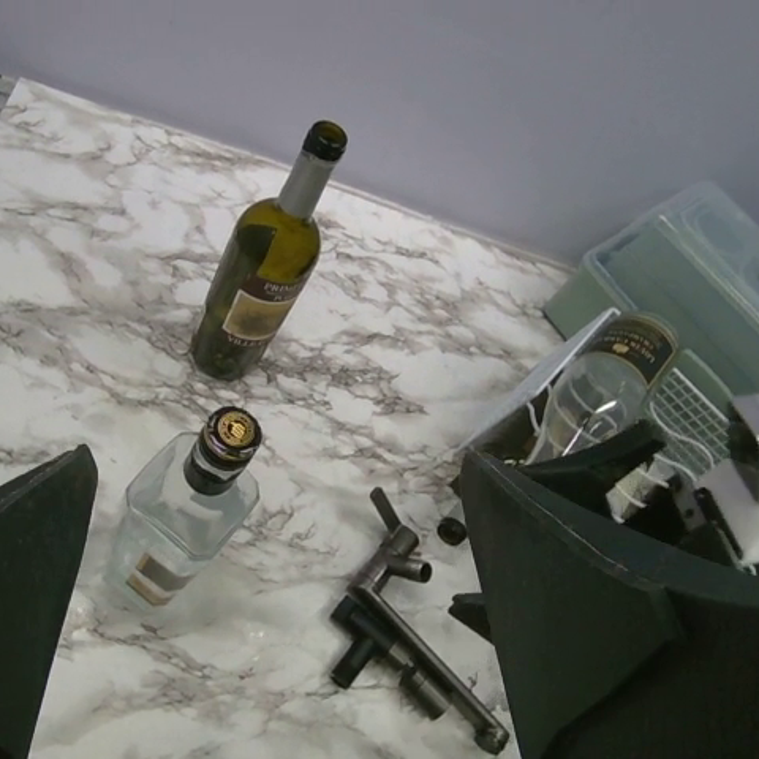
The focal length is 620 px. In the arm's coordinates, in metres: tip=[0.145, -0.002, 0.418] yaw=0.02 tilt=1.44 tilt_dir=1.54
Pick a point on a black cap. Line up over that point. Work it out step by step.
Black cap: pixel (326, 138)
Going straight down, the gripper lands at: (107, 674)
Gap right in the image ≈ 0.067 m
Gap up in the image ≈ 0.304 m
Image right, in the arm's axes = (cos(yaw), sin(yaw)) = (cos(0.02), sin(0.02)) = (1.000, 0.020)
Image up, in the arm's axes = (-sin(yaw), cos(yaw)) = (-0.020, 1.000)
Move = gap right · image right + gap up · image up = 0.067 · (1.000, 0.020) + 0.304 · (-0.020, 1.000) = (0.061, 0.305) m
Goal = tip + move = (0.145, -0.002) + (0.061, 0.305) = (0.206, 0.303) m
Length of the move = √(0.061² + 0.305²) = 0.311 m
Lined up to begin with (within 0.02 m)? 0.311 ≥ 0.02, so no
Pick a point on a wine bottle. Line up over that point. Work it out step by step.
Wine bottle: pixel (274, 245)
Going straight down, the gripper lands at: (107, 674)
Gap right in the image ≈ 0.063 m
Gap up in the image ≈ 0.292 m
Image right, in the arm's axes = (cos(yaw), sin(yaw)) = (cos(0.02), sin(0.02)) = (1.000, 0.020)
Image up, in the arm's axes = (-sin(yaw), cos(yaw)) = (-0.020, 1.000)
Move = gap right · image right + gap up · image up = 0.063 · (1.000, 0.020) + 0.292 · (-0.020, 1.000) = (0.057, 0.293) m
Goal = tip + move = (0.145, -0.002) + (0.057, 0.293) = (0.202, 0.291) m
Length of the move = √(0.057² + 0.293²) = 0.298 m
Lined up to begin with (within 0.02 m)? 0.298 ≥ 0.02, so no
